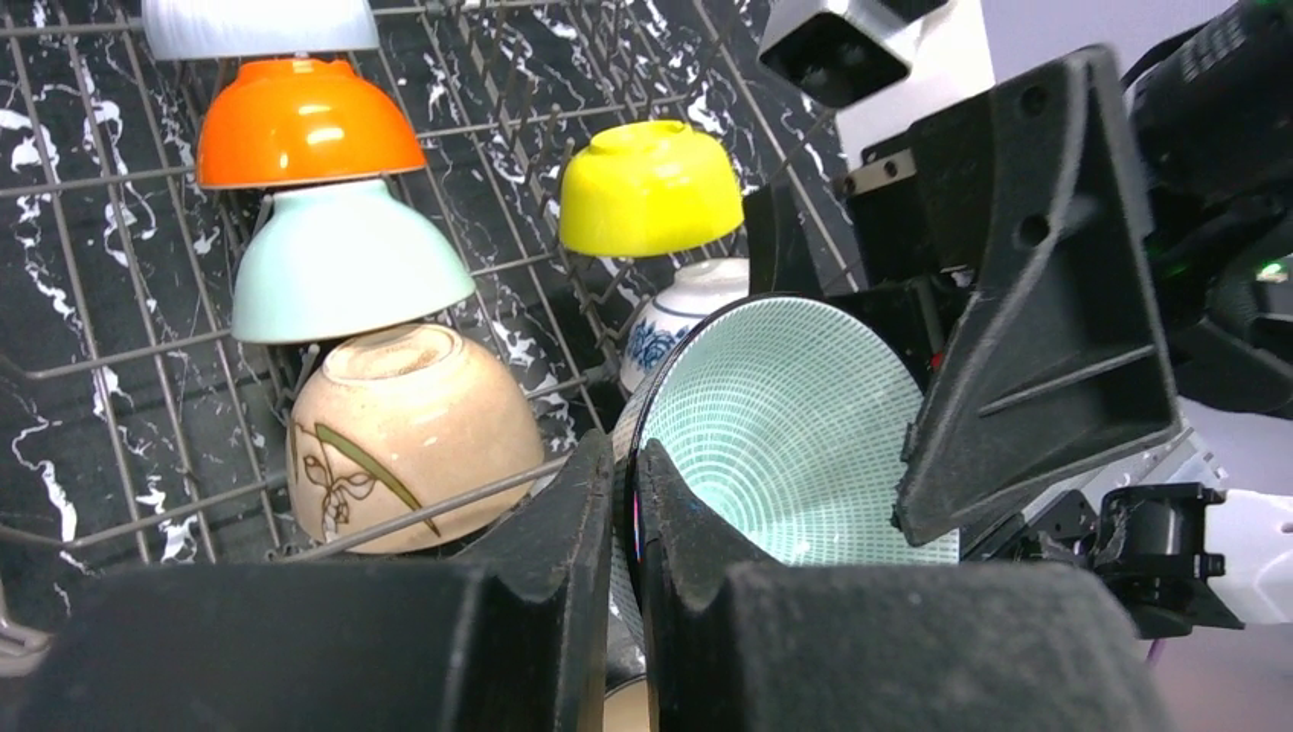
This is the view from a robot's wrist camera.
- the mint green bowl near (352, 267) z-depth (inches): 12
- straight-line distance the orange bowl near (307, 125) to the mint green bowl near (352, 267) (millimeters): 83
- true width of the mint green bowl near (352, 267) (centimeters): 10
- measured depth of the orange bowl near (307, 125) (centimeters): 32
